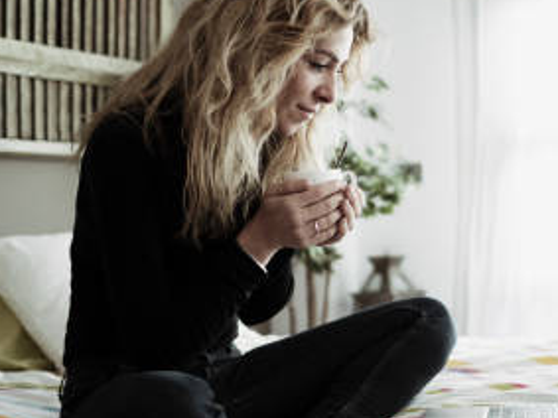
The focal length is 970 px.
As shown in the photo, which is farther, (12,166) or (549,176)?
(549,176)

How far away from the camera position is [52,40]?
2.76m

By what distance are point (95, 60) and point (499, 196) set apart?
1689 mm

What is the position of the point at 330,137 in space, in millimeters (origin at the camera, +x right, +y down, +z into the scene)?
(100, -140, 1882)

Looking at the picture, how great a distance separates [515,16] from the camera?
373 centimetres

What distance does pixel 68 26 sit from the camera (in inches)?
111

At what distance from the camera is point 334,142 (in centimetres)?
193

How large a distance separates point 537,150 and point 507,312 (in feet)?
2.10

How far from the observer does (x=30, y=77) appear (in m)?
2.69

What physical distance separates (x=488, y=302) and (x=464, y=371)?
1928mm

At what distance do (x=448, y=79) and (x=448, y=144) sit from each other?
275 millimetres

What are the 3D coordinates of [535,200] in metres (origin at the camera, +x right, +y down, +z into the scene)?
(1.00, -0.03, 3.72)

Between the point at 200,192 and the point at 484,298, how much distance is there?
2.55m

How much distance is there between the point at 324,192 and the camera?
1.45 m

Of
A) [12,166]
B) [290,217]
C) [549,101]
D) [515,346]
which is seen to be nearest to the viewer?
[290,217]

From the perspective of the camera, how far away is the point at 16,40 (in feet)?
8.66

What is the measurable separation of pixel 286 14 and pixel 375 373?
59 centimetres

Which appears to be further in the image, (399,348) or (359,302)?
(359,302)

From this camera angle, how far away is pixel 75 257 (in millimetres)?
1490

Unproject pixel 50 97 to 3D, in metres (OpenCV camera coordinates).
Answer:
(-0.64, -0.31, 2.76)

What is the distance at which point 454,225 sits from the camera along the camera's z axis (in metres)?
4.05

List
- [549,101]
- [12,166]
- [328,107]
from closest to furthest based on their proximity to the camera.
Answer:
[328,107]
[12,166]
[549,101]
